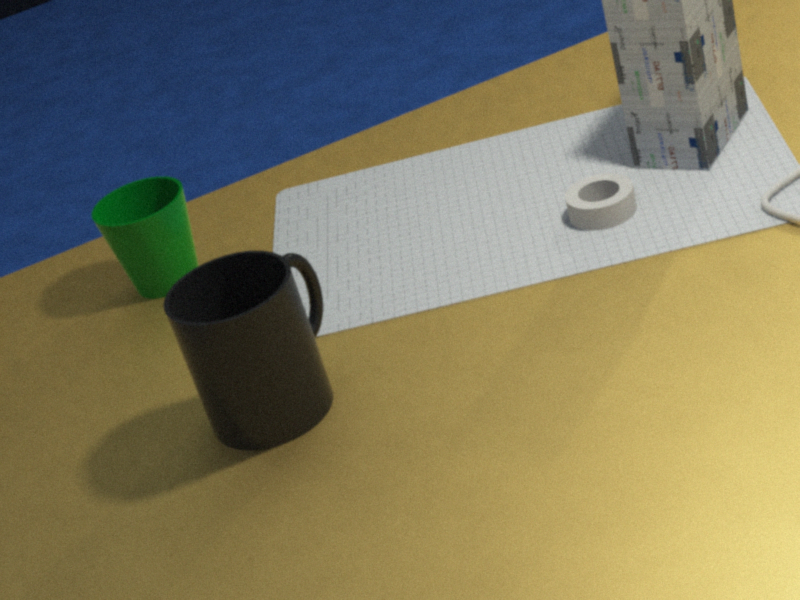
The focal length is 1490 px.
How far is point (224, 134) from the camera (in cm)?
315.3
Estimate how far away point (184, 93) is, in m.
3.405
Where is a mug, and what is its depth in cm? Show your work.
Location: (253, 350)
Edges: (225, 255), (298, 437)
Size in pixels = √((298 − 225)² + (437 − 255)²) = 196 px
Real size ≈ 13.4 cm
Depth = focal length × real size ÷ size in pixels = 1490 × 13.4 ÷ 196 = 101.9 cm
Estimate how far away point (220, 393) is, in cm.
97.9
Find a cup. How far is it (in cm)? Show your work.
Location: (151, 238)
Edges: (116, 257), (187, 213)
Size in pixels = √((187 − 116)² + (257 − 213)²) = 84 px
Real size ≈ 6.7 cm
Depth = focal length × real size ÷ size in pixels = 1490 × 6.7 ÷ 84 = 118.8 cm
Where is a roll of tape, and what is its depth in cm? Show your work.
Location: (601, 201)
Edges: (567, 208), (634, 195)
Size in pixels = √((634 − 567)² + (208 − 195)²) = 68 px
Real size ≈ 5.1 cm
Depth = focal length × real size ÷ size in pixels = 1490 × 5.1 ÷ 68 = 111.7 cm
